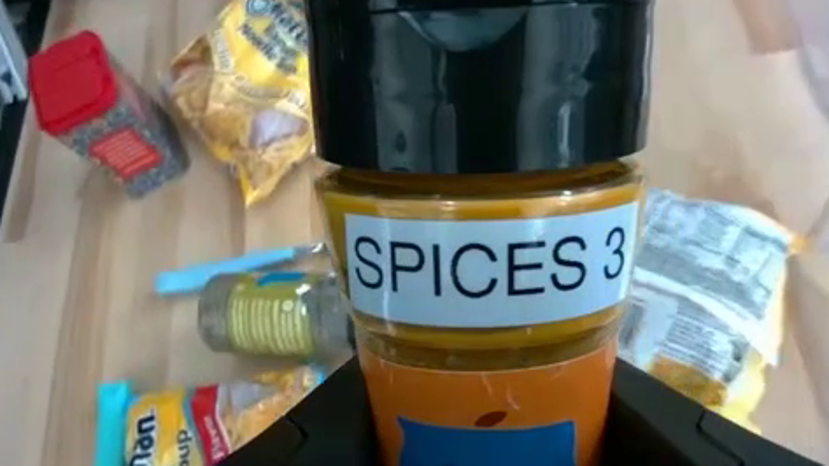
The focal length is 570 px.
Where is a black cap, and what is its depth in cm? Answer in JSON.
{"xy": [481, 60], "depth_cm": 5.7}
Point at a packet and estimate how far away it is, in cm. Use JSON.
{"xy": [235, 84], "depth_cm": 35.2}
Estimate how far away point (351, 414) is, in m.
0.076
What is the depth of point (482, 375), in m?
0.066
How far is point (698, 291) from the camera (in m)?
0.257
